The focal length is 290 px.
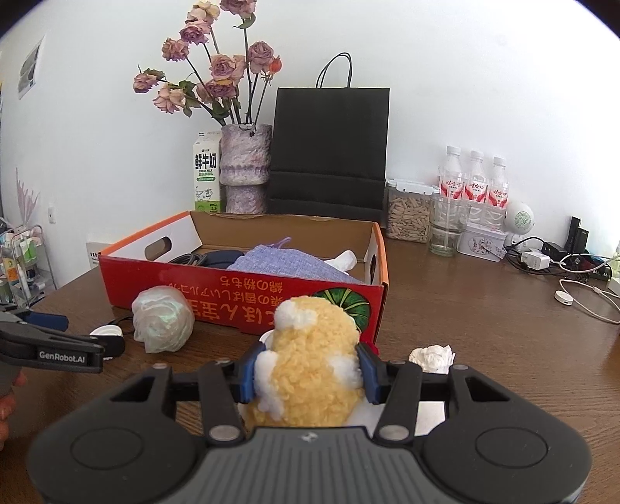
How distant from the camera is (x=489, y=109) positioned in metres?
0.513

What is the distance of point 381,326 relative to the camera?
0.308m

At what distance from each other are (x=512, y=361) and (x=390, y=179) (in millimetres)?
531

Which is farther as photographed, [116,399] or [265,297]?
[265,297]

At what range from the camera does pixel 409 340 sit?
0.930 feet

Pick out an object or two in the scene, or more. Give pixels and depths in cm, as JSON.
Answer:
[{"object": "white paper flower", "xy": [432, 356], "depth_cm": 23.0}, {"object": "milk carton", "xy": [205, 178], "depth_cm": 67.3}, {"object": "black paper bag", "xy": [329, 151], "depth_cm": 56.9}, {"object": "yellow plush toy", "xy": [310, 368], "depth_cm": 10.5}, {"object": "lilac cloth pouch", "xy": [286, 264], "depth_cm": 31.9}]

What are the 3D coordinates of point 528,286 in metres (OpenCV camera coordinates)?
(0.401, 0.012, 0.419)

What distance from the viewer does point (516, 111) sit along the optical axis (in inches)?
19.24

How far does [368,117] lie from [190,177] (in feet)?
1.827

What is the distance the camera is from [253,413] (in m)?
0.102

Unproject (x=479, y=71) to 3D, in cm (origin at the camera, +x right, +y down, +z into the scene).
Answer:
(41.5, -51.2, 47.7)

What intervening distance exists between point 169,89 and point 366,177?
1.588ft

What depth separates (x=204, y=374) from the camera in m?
0.085

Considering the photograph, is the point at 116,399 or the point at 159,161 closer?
the point at 116,399

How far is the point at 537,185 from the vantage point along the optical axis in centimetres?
54.7

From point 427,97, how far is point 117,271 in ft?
2.340

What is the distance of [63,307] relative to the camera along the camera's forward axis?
296 millimetres
